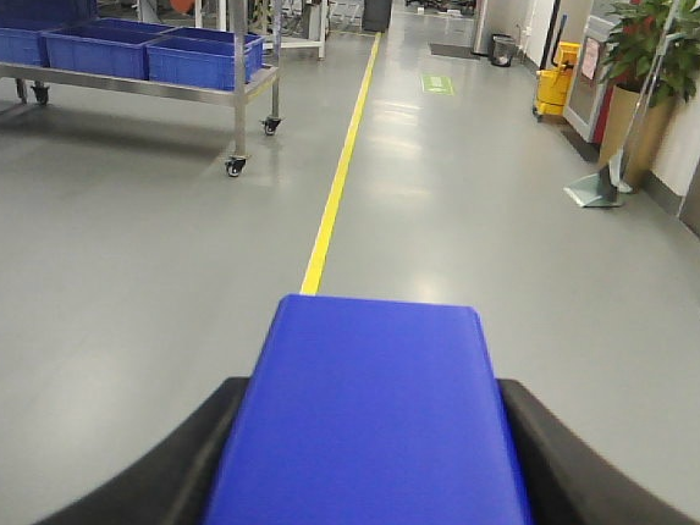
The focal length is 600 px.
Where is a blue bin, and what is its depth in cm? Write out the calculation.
Position in the image: (97, 50)
Endpoints: (47, 43), (146, 56)
Apparent size = sqrt((146 - 47)**2 + (56 - 43)**2) = 100 px
Real size ~ 45.7 cm
Distance from the camera = focal length * real size / apparent size = 600 * 45.7 / 100 = 274.2 cm
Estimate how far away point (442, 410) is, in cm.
12.0
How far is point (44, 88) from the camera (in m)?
3.583
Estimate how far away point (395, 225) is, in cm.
260.8
